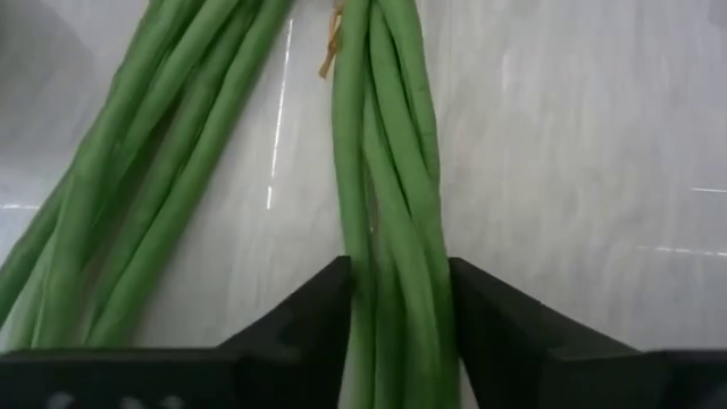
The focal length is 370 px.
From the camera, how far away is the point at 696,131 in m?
0.13

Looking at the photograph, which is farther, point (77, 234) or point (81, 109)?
point (81, 109)

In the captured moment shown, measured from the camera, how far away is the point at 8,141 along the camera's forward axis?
0.12 meters

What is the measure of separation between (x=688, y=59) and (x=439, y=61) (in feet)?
0.31

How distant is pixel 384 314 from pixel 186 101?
92 mm

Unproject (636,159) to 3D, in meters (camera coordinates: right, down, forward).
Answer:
(0.096, -0.017, 0.129)

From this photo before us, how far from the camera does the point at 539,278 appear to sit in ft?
0.40

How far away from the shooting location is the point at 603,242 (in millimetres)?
124

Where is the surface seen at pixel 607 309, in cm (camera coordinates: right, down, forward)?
(7.9, 3.4, 12.0)

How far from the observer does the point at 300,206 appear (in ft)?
0.39

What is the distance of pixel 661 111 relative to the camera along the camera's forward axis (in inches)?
5.24

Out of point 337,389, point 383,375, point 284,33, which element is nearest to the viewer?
point 337,389

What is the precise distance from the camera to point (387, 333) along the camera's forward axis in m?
0.10

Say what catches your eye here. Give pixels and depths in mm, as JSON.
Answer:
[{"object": "beans", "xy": [398, 298], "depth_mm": 105}]

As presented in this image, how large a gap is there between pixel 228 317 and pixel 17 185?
0.263 ft

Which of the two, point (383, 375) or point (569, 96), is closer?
point (383, 375)

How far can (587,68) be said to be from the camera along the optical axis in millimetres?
134

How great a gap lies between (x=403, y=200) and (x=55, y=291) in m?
0.10
